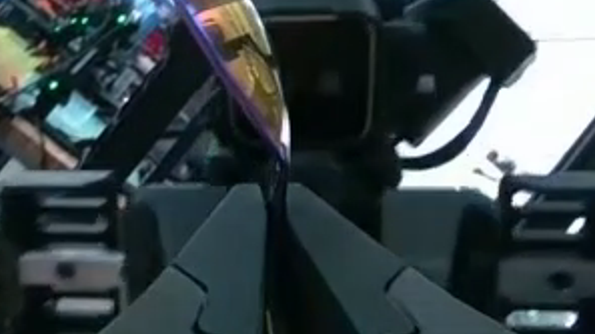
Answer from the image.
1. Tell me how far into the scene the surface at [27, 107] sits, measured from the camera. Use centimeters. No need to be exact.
164 cm
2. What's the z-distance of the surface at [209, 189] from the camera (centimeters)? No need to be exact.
18 cm
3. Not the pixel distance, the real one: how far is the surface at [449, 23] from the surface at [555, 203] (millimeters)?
88 mm
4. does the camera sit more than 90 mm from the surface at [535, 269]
yes
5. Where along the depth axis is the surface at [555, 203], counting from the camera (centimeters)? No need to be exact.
19 cm
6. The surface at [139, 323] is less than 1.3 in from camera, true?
no
